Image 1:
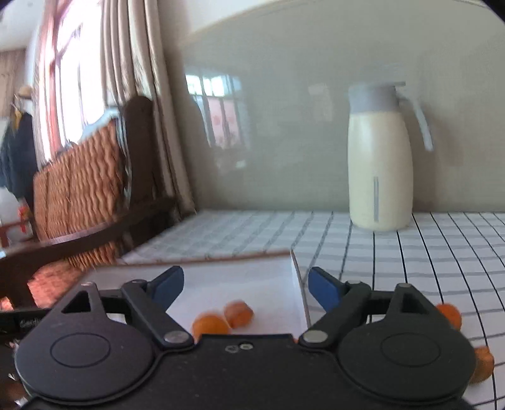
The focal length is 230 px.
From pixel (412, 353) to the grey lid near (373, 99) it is 16 inches.
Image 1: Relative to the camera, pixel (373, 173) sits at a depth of 14 inches.
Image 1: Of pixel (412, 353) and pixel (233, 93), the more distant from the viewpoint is pixel (233, 93).
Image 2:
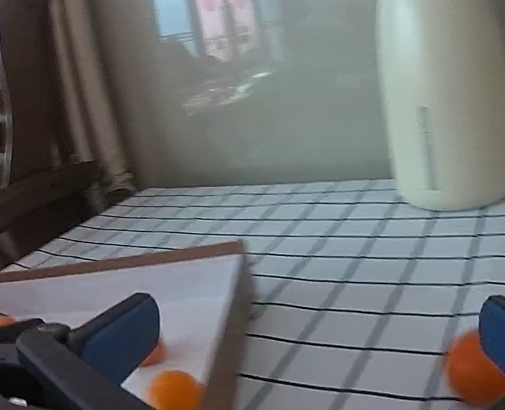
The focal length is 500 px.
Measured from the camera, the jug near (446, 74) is 16 inches away.
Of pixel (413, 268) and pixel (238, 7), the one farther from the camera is pixel (238, 7).
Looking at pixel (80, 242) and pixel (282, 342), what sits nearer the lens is pixel (282, 342).
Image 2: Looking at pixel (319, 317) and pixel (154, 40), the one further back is pixel (154, 40).
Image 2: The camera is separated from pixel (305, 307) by 14 inches.
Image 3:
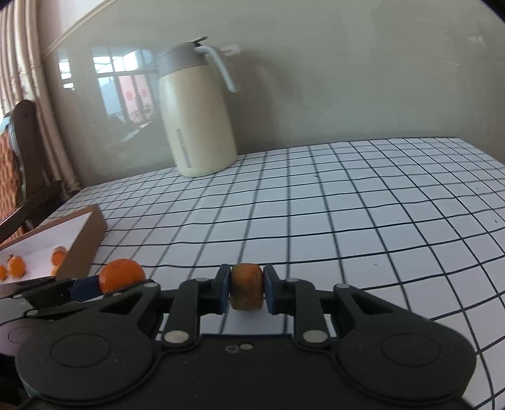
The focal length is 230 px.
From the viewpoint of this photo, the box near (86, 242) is 10 inches away.
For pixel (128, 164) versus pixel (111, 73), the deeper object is pixel (128, 164).
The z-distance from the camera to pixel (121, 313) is 3 inches.
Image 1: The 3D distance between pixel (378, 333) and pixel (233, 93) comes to 25 inches.
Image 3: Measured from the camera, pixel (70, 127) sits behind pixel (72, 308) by 19 inches.
